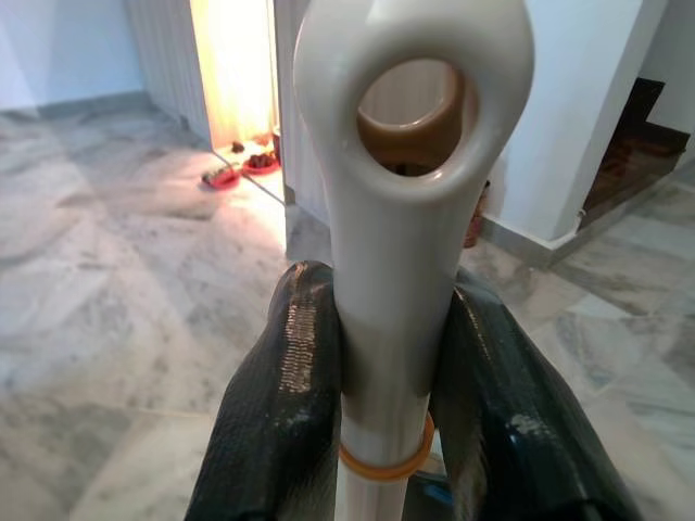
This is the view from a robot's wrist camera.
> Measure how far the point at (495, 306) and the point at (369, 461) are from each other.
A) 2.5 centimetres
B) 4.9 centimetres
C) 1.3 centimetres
B
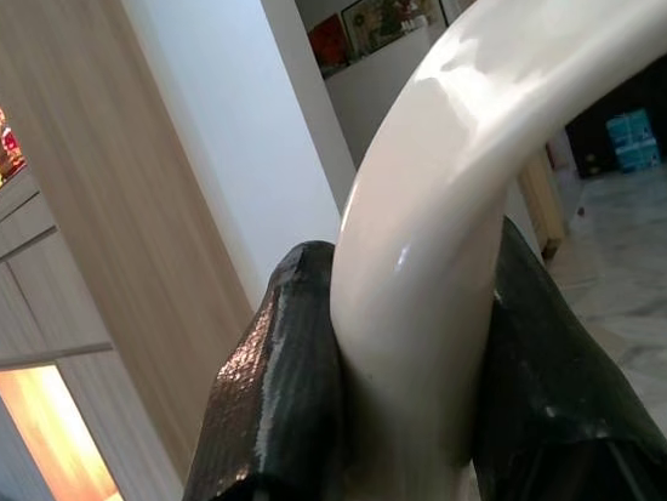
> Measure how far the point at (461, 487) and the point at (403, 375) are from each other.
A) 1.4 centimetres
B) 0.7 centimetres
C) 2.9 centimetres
C
